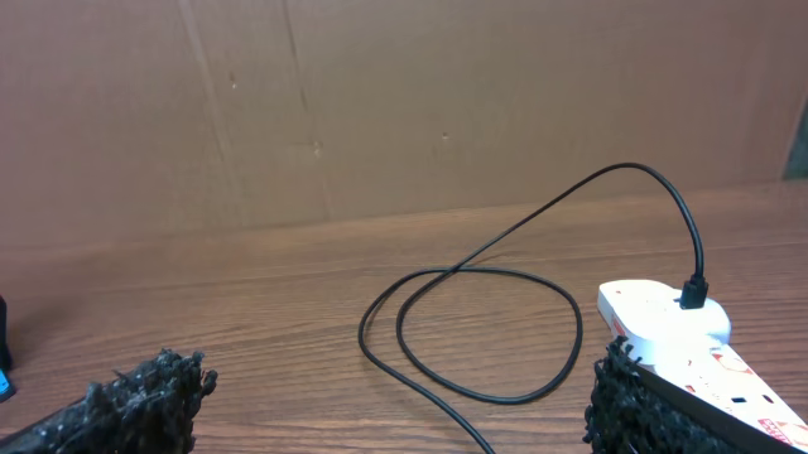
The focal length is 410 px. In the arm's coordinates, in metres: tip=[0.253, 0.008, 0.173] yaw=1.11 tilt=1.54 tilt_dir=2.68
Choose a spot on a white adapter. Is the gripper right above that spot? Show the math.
White adapter: at (677, 336)
Where the gripper would land: below the picture
Error right in the picture: about 0.173 m
Error up in the picture: about 0.148 m
Picture right, in the arm's axes = (cos(yaw), sin(yaw)) = (cos(1.11), sin(1.11)) = (0.445, 0.896)
Picture up, in the arm's axes = (-sin(yaw), cos(yaw)) = (-0.896, 0.445)
Move = error right * picture right + error up * picture up = 0.173 * (0.445, 0.896) + 0.148 * (-0.896, 0.445) = (-0.056, 0.221) m
Goal = tip + move = (0.253, 0.008) + (-0.056, 0.221) = (0.197, 0.229) m
Distance to move = sqrt((-0.056)^2 + 0.221^2) = 0.228 m
Lined up (within 0.02 m)? 0.228 >= 0.02, so no
